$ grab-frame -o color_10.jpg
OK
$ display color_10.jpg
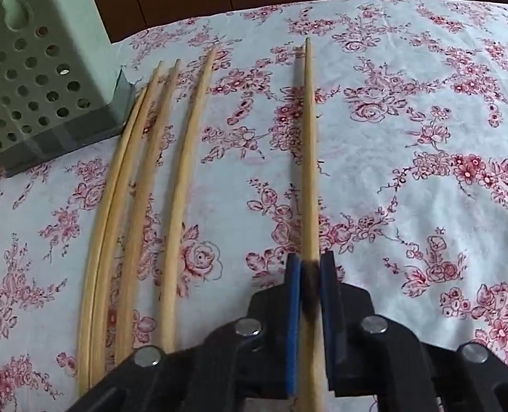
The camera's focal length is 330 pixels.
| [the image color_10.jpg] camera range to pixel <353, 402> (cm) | 9.9 |
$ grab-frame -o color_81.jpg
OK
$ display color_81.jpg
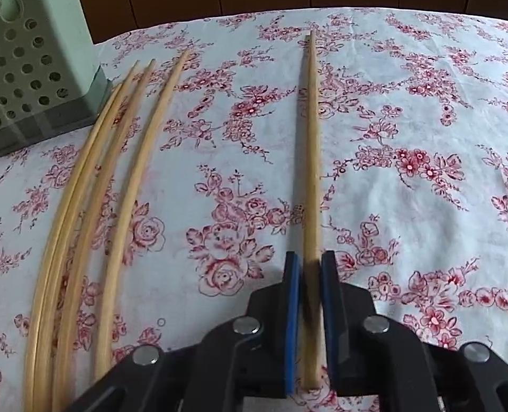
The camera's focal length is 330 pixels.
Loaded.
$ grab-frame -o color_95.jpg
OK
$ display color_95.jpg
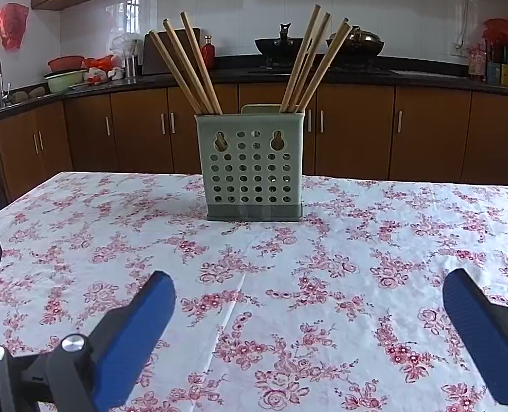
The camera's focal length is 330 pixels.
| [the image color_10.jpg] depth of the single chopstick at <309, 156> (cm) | 16.2 |
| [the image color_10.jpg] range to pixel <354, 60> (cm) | 20.7 |
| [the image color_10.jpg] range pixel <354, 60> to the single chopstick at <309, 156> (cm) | 10.0 |
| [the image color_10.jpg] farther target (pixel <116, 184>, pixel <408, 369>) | pixel <116, 184> |
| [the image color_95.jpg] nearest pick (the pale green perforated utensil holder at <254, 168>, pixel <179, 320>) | pixel <179, 320> |
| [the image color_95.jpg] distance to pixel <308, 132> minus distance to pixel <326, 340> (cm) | 129.2 |
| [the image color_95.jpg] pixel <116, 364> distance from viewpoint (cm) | 7.6 |
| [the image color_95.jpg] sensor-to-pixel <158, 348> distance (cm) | 24.3 |
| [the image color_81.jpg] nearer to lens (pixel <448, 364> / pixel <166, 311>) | pixel <448, 364> |
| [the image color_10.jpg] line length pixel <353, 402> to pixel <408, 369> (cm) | 5.3 |
